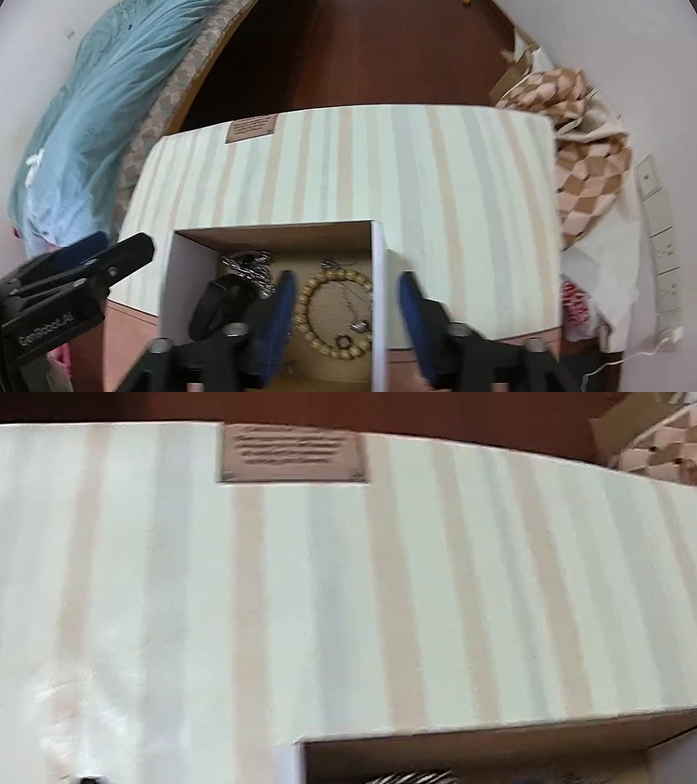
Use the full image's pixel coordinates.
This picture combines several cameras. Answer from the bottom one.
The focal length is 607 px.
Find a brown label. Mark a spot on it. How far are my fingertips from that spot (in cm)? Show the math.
Where the fingertips would meet: at (303, 777), depth ≈ 13.1 cm
Brown label: at (294, 451), depth ≈ 30.3 cm
Ahead = object depth - fingertip depth = 30.3 - 13.1 = 17.2 cm
Right of the fingertips ≈ -0.5 cm
Down from the fingertips ≈ -12.0 cm
Total distance = sqrt(ahead^2 + right^2 + down^2) = sqrt(17.2^2 + (-0.5)^2 + (-12.0)^2) = 21.0 cm
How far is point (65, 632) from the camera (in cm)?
25.5
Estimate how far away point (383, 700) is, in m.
0.254
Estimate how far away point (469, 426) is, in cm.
92.4
